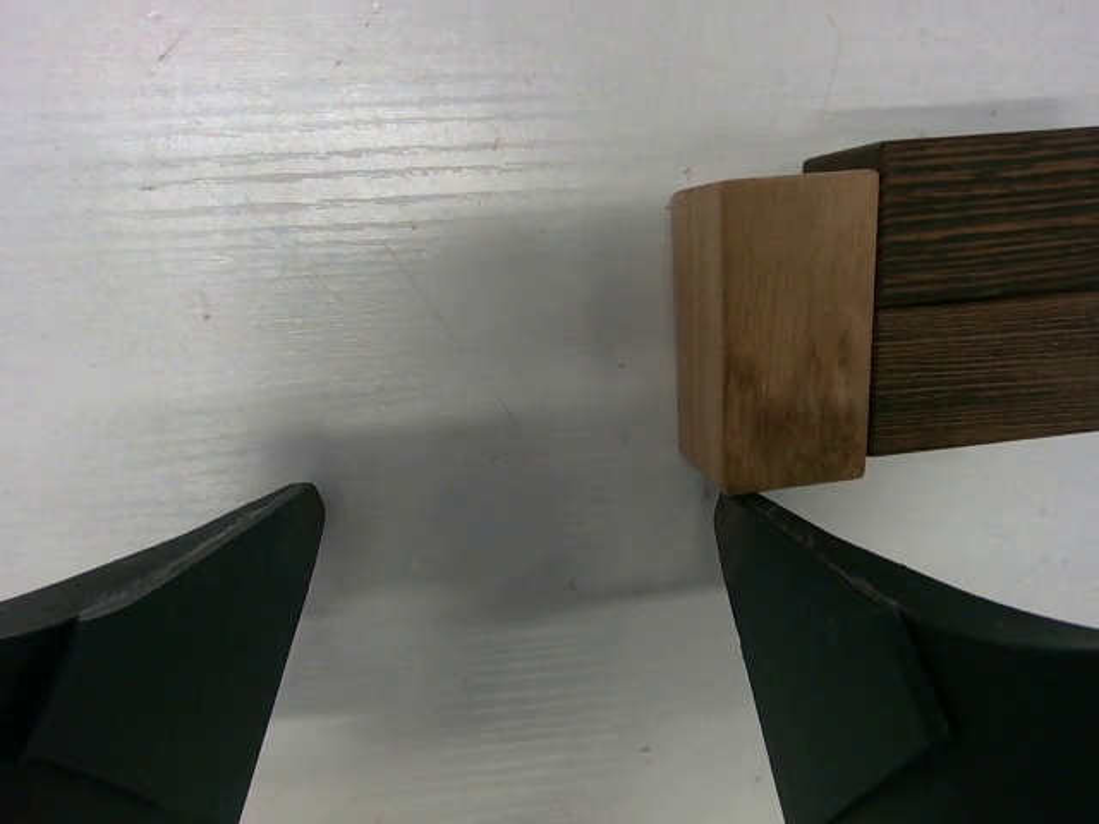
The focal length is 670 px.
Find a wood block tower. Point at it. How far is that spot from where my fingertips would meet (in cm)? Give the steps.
Where the fingertips would meet: pixel (518, 499), depth ≈ 14.9 cm
Wood block tower: pixel (928, 327), depth ≈ 12.6 cm
Forward = object depth - fingertip depth = 12.6 - 14.9 = -2.3 cm
Right of the fingertips ≈ 7.8 cm
Down from the fingertips ≈ -3.5 cm
Straight-line distance = √(forward² + right² + down²) = √((-2.3)² + 7.8² + (-3.5)²) = 8.9 cm
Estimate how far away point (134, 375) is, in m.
0.14
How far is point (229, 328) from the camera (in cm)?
13.7
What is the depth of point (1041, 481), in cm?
17.3
